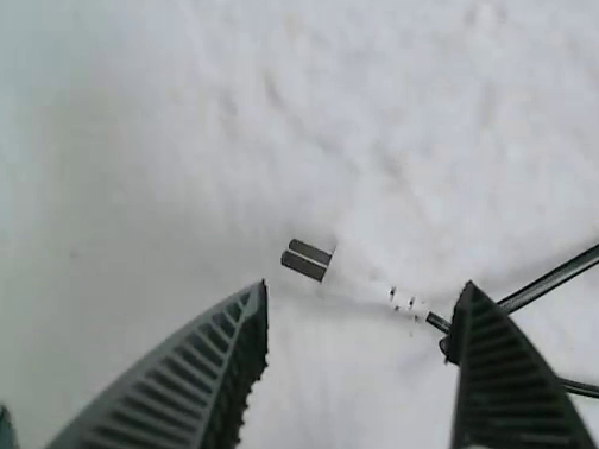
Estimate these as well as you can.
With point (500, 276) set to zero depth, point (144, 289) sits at 1.6 inches.
